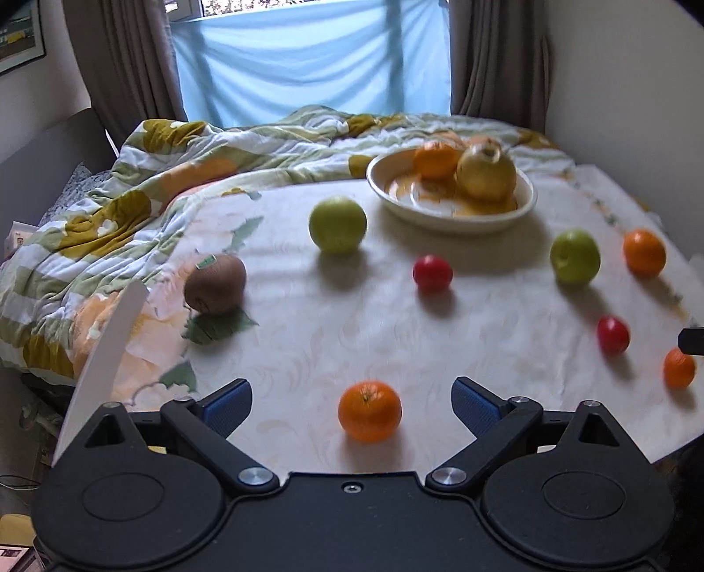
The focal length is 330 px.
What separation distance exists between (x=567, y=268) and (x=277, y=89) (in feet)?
5.03

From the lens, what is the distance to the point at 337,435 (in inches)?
7.52

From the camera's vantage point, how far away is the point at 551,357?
0.694 ft

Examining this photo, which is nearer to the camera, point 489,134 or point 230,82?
point 489,134

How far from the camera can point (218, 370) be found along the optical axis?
229 millimetres

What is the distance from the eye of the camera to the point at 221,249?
1.088ft

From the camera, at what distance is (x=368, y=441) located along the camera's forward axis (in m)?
0.19

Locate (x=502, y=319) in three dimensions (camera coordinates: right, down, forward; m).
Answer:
(0.119, 0.010, 0.241)

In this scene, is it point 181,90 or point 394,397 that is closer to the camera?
point 394,397

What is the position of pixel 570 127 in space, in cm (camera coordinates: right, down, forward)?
(88.1, -72.3, 95.9)

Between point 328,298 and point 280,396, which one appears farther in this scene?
point 328,298

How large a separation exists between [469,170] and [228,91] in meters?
1.48

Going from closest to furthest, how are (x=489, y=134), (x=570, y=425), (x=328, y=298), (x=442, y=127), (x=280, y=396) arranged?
(x=570, y=425) → (x=280, y=396) → (x=328, y=298) → (x=489, y=134) → (x=442, y=127)

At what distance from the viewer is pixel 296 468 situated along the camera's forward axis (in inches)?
7.00

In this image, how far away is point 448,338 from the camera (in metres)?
0.23

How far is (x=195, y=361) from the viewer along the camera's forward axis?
23.6 cm

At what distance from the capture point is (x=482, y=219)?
0.28 meters

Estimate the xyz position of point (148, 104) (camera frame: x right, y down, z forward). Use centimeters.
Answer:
(-92.2, -91.4, 106.2)

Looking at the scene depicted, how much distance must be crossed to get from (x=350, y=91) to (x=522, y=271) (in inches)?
56.43

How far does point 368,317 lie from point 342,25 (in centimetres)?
150.4

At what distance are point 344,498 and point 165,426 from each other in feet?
0.19

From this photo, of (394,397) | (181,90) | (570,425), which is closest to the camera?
(570,425)

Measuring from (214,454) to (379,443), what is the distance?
137mm
